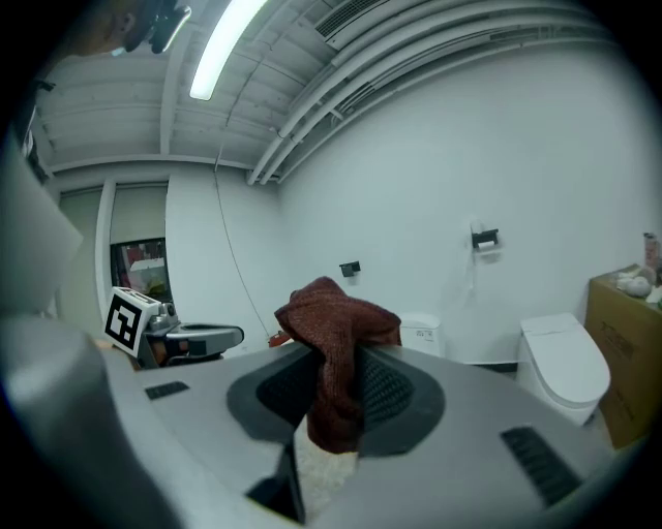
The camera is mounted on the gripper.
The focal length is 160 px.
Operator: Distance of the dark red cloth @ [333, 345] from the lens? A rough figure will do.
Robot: About 4 in
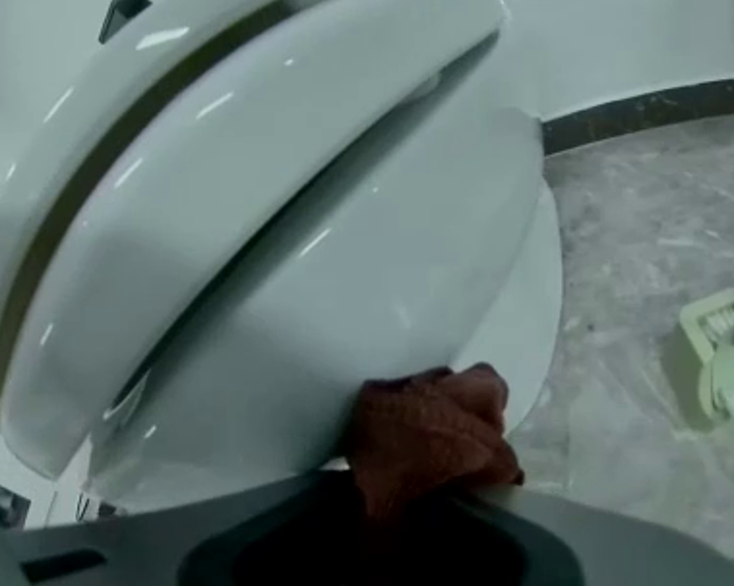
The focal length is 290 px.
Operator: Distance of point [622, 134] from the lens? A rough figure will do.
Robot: About 22 in
